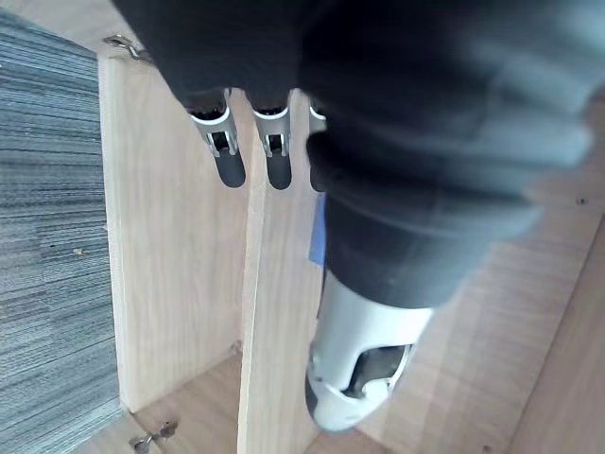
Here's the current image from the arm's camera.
The camera is separated from the spot at (180, 349) by 77.5 centimeters.
The spot at (67, 158) sits 54.8 centimeters from the camera.
The camera sees the spot at (146, 290) at a depth of 66.6 centimeters.
Checking the spot at (170, 310) against the spot at (6, 103), the farther from the camera turns out to be the spot at (170, 310).
The spot at (76, 407) lies at roughly 66.2 centimeters from the camera.
In camera coordinates, the spot at (11, 427) has a depth of 56.2 centimeters.
